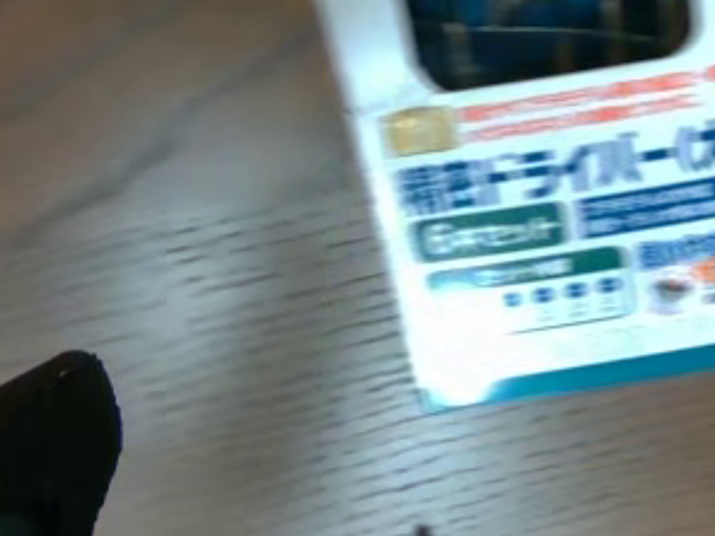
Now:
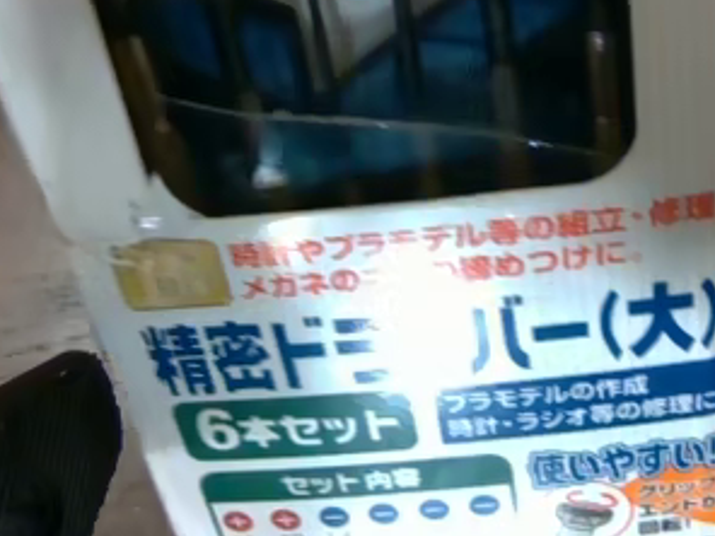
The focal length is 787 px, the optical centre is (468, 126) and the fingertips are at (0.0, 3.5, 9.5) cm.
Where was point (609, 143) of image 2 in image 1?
[675, 34]
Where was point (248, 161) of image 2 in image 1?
[463, 58]
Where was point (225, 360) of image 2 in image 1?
[450, 188]
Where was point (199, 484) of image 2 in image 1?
[425, 281]
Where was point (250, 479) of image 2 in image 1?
[459, 274]
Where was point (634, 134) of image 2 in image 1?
[694, 26]
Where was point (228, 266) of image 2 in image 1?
[455, 123]
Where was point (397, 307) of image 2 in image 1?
[557, 144]
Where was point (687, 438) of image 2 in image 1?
out of view
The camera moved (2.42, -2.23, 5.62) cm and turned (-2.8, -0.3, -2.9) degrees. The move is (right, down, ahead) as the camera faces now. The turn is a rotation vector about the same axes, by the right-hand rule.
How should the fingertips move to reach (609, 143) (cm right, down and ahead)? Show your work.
In image 1: (675, 34)
Lens distortion: small
With the camera's turn undone = (675, 34) rotated by (2.8, 0.3, 2.9) degrees = (686, 5)
Parallax in y = 5 - 143 = -138 px
Pixels from centre = 5 - 126 = -121 px
Depth = (focal length · move down - pixels from centre · move ahead) / parallax = (787 · (-2.23) - (-121) · 5.62) / (-138) = (-1755.01 - (-680.02)) / (-138) = -1074.99 / (-138) = 7.8 cm
Right of the camera = (x - centre x) · depth / focal length = (609 - 468) · 7.8 / 787 = 1.4 cm
Down from the camera = (y - centre y) · depth / focal length = (143 - 126) · 7.8 / 787 = 0.2 cm
Offset = (right, down, depth) - fingertips = (1.4, 0.2, 7.8) - (0.0, 3.5, 9.5) = (1.4, -3.3, -1.7) cm
Would the fingertips close on that exact spot? no
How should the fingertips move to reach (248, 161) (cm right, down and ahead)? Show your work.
In image 1: (463, 58)
Lens distortion: small
With the camera's turn undone = (463, 58) rotated by (2.8, 0.3, 2.9) degrees = (472, 19)
Parallax in x = 472 - 248 = 224 px
Pixels from centre = 472 - 468 = 4 px
Depth = (focal length · move right - pixels from centre · move ahead) / parallax = (787 · 2.42 - 4 · 5.62) / 224 = (1904.54 - 22.48) / 224 = 1882.06 / 224 = 8.4 cm
Right of the camera = (x - centre x) · depth / focal length = (248 - 468) · 8.4 / 787 = -2.3 cm
Down from the camera = (y - centre y) · depth / focal length = (161 - 126) · 8.4 / 787 = 0.4 cm
Offset = (right, down, depth) - fingertips = (-2.3, 0.4, 8.4) - (0.0, 3.5, 9.5) = (-2.3, -3.1, -1.1) cm
Would the fingertips close on that exact spot? no
